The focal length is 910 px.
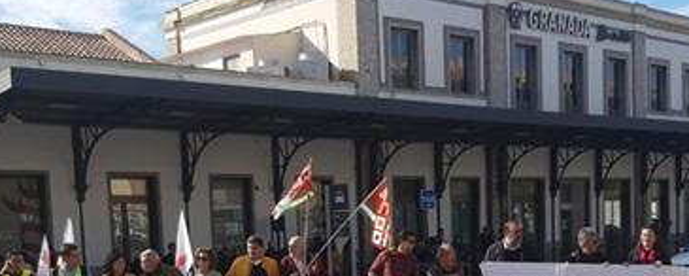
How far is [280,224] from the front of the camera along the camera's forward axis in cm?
2230

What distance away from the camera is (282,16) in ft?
91.3

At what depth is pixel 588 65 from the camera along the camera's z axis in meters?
31.4

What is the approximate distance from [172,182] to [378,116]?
4813 millimetres

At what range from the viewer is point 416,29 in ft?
87.1

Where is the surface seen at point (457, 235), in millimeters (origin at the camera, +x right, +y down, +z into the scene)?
(3306, 2838, 26604)

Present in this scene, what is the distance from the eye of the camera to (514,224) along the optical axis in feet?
31.8

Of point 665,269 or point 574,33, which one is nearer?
point 665,269

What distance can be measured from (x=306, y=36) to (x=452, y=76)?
4596 millimetres

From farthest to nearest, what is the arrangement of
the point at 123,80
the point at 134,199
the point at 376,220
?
the point at 134,199, the point at 123,80, the point at 376,220

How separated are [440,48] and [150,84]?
41.2 ft

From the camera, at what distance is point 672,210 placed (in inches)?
1306

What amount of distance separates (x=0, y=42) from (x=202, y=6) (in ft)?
26.0

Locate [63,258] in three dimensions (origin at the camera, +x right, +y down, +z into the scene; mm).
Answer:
(-3002, 1280, 9752)

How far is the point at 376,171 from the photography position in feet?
78.0

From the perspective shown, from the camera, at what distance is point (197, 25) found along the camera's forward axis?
30.9m

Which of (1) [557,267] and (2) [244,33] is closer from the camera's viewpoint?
(1) [557,267]

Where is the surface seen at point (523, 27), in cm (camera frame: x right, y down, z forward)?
(572, -352, 2919)

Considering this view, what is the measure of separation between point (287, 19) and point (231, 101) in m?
10.4

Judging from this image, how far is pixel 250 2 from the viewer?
2898 cm

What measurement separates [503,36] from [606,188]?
683 centimetres

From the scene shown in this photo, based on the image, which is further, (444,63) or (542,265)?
(444,63)

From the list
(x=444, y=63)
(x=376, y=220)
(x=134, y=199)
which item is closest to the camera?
(x=376, y=220)
